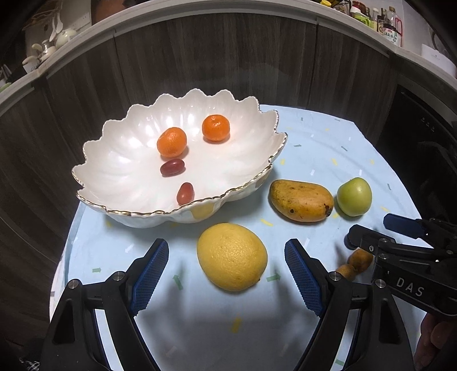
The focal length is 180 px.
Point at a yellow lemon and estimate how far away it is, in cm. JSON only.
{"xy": [232, 255], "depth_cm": 11.7}
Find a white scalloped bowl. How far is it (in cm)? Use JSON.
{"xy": [121, 179], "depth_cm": 22.2}
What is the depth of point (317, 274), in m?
0.073
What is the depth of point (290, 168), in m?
0.239
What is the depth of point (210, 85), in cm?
44.5
